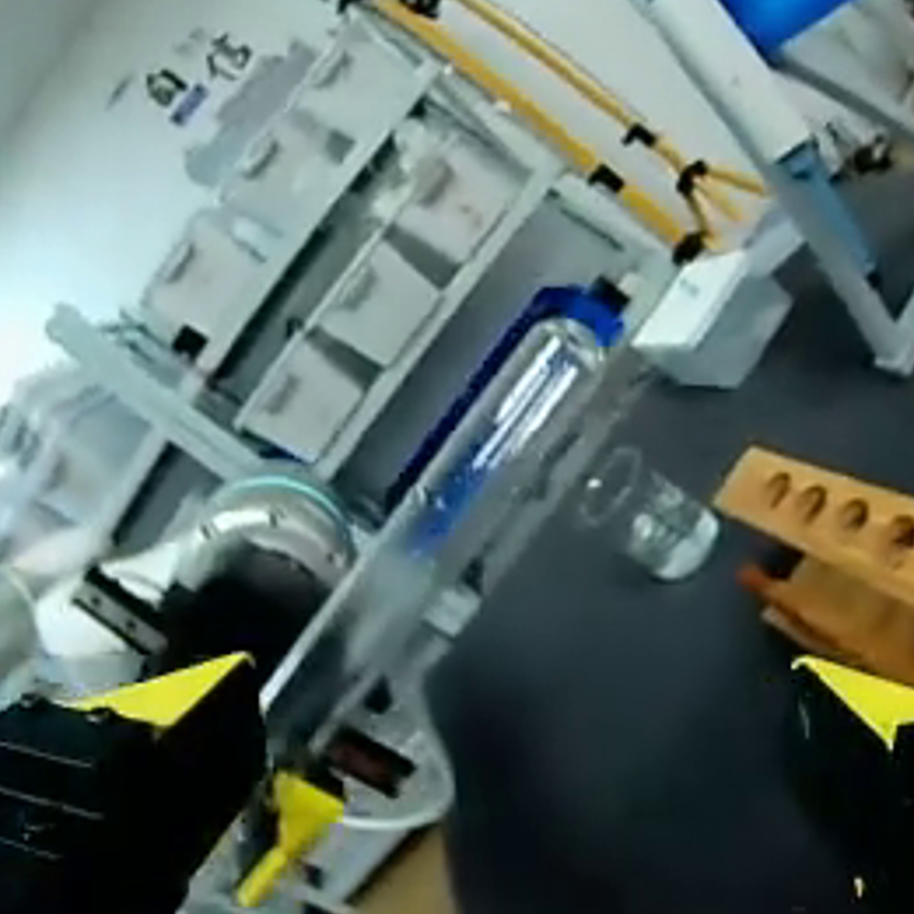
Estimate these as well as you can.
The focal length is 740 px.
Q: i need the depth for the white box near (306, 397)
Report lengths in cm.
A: 180.8 cm.
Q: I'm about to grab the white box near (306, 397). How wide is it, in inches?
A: 9.2 in.
